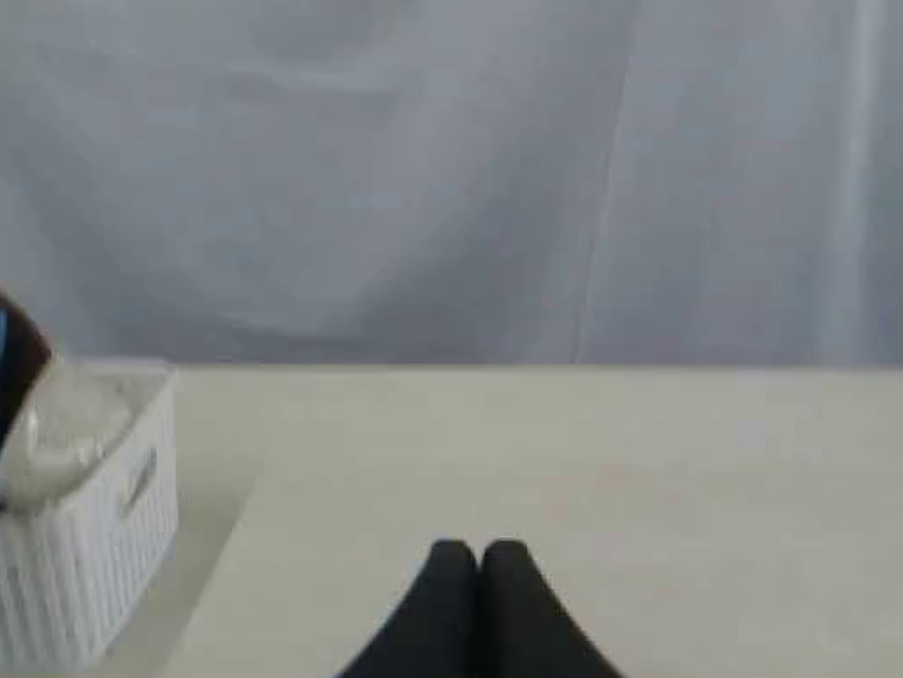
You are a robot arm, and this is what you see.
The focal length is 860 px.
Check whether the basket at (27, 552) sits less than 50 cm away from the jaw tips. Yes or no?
Yes.
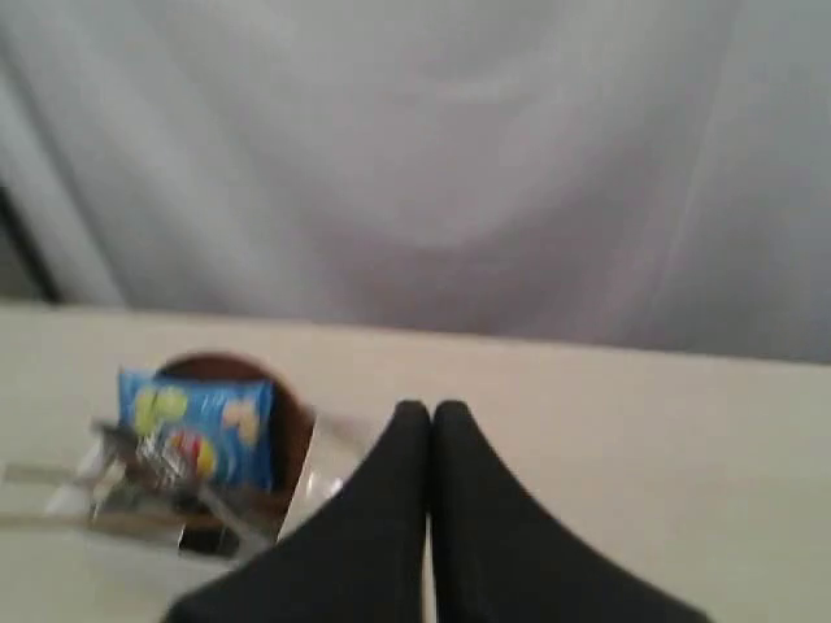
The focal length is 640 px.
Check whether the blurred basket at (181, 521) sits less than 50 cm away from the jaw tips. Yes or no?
Yes.
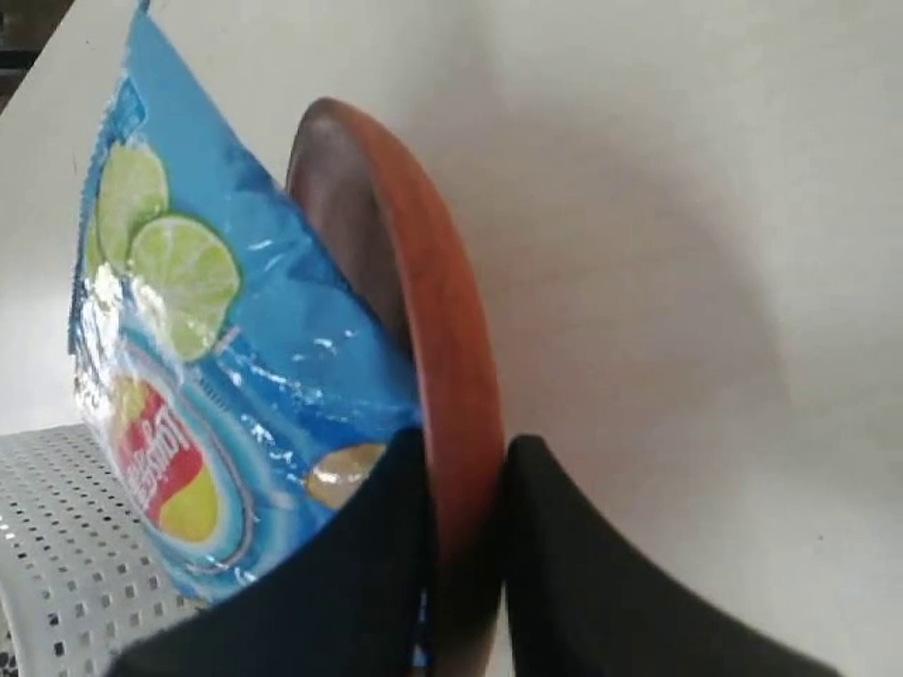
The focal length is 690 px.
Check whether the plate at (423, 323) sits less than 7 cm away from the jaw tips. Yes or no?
Yes.
